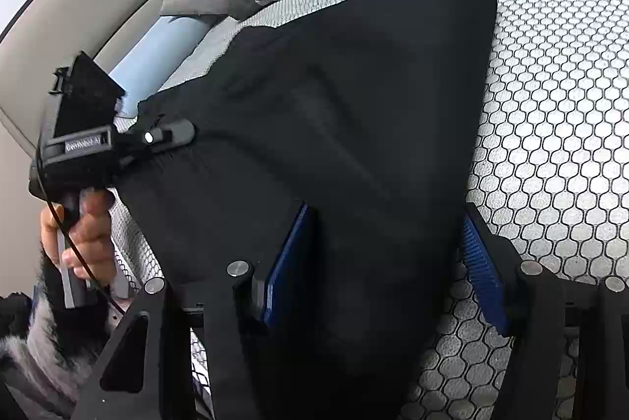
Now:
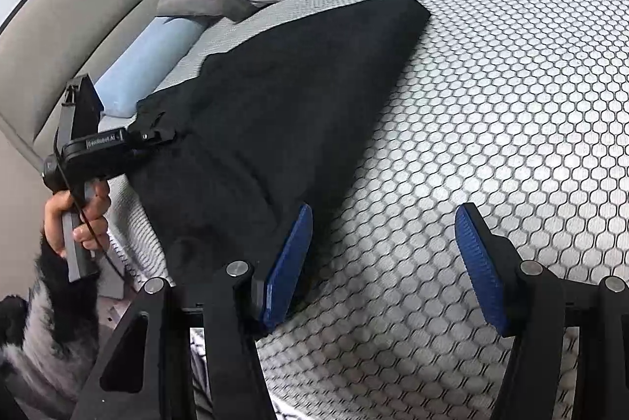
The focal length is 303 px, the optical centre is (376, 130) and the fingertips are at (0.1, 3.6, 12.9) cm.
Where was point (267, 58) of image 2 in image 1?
[280, 52]
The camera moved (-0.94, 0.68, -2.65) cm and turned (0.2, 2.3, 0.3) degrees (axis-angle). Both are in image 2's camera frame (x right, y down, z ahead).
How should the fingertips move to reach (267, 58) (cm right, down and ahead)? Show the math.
Match in image 1: (280, 52)
Lens distortion: small
Without the rotation = (280, 52) rotated by (-0.2, -2.3, -0.3) degrees = (266, 53)
Shift in y = 53 - 58 = -5 px, too small to triangulate
Depth by eye: about 26.6 cm
Right of the camera: about -10.2 cm
Down from the camera: about -6.8 cm
From the fingertips = (right, down, depth) - fingertips = (-10.2, -6.8, 26.6) - (0.1, 3.6, 12.9) = (-10.3, -10.4, 13.7) cm
Would closing now pinch that exact spot? no
